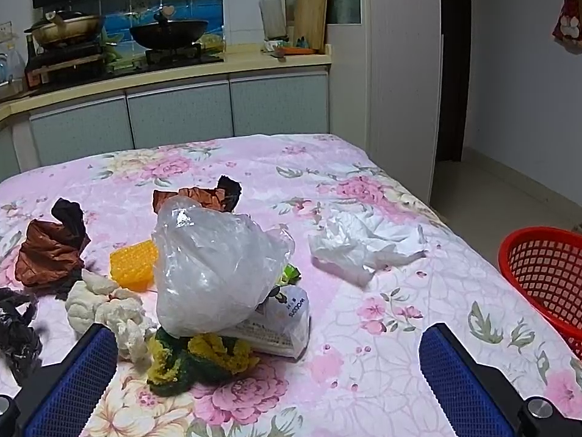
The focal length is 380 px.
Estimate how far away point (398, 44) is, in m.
1.065
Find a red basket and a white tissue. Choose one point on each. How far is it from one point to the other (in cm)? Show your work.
Red basket: at (579, 286), depth ≈ 36.8 cm
White tissue: at (352, 245), depth ≈ 32.1 cm
Offset across the image ≈ 35.0 cm
Depth offset = 36.8 - 32.1 = 4.7 cm
Distance = sqrt(offset across the image^2 + depth offset^2) = sqrt(35.0^2 + 4.7^2) = 35.3 cm
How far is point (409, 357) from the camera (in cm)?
23.5
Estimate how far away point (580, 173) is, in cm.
154.0
